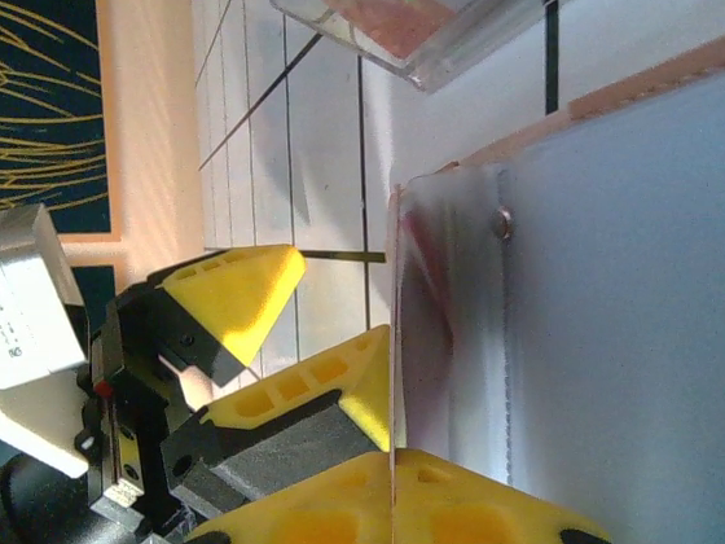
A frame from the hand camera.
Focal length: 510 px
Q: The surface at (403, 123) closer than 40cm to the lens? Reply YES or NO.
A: YES.
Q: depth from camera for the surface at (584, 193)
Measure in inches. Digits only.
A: 3.7
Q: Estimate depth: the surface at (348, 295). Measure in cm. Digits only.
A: 22.0
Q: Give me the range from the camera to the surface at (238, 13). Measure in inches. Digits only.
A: 15.4
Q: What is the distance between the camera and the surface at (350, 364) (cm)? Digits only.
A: 14.8
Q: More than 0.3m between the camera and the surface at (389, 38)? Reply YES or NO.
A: NO.
